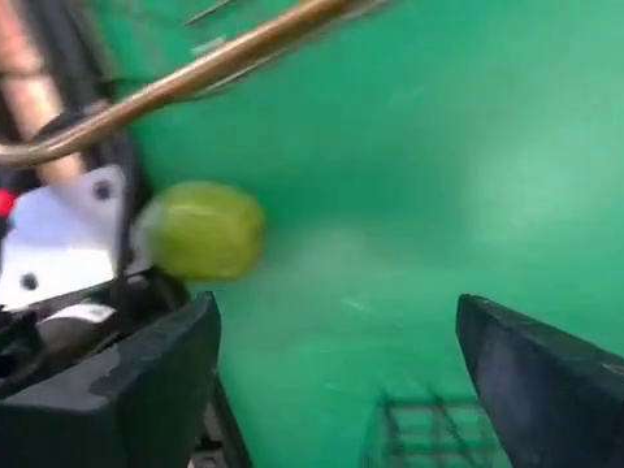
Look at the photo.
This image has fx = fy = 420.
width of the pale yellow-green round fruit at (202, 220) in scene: 5.4 cm
